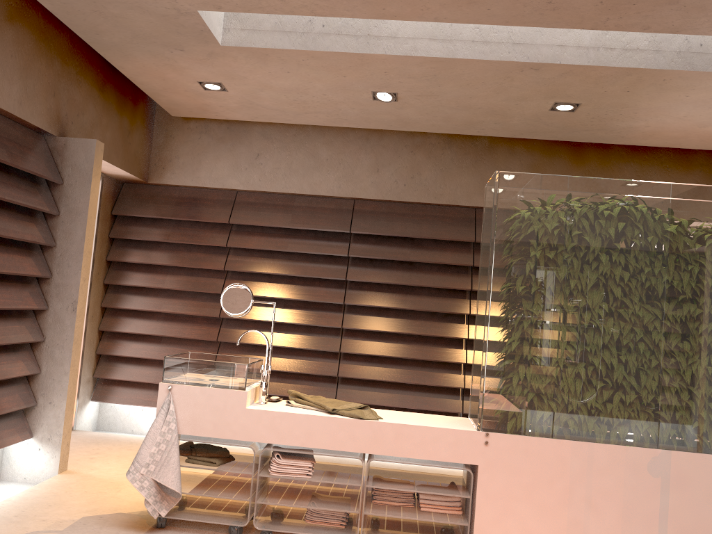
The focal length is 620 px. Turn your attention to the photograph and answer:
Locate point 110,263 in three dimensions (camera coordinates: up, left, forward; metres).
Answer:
(0.03, 2.03, 5.11)

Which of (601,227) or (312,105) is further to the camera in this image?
(312,105)

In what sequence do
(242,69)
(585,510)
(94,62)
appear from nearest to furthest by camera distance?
(585,510) < (242,69) < (94,62)

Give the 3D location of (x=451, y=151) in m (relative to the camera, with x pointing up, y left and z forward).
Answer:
(0.93, -0.77, 4.95)

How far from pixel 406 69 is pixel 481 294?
1404 millimetres

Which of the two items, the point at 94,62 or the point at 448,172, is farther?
the point at 448,172

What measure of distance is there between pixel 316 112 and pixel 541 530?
10.1 ft

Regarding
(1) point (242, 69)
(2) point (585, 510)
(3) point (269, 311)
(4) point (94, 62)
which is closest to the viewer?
(2) point (585, 510)

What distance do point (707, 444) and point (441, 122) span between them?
2.69 meters

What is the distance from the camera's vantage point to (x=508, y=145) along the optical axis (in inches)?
194

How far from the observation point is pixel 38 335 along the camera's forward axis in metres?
3.62

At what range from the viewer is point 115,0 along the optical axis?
2.99 metres

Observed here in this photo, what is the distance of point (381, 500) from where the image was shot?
294 centimetres

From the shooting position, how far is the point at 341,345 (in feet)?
16.2

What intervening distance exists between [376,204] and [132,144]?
196cm

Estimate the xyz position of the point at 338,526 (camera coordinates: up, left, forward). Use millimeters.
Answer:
(-1230, 81, 2927)

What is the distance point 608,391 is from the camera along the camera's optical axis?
2767 mm

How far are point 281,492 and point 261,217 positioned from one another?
2.51 metres

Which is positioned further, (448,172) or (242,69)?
(448,172)

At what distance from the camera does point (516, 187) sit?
2862 mm

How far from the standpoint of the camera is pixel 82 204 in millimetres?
3715

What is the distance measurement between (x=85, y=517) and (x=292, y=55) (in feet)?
8.63

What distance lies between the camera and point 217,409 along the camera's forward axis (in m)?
2.89
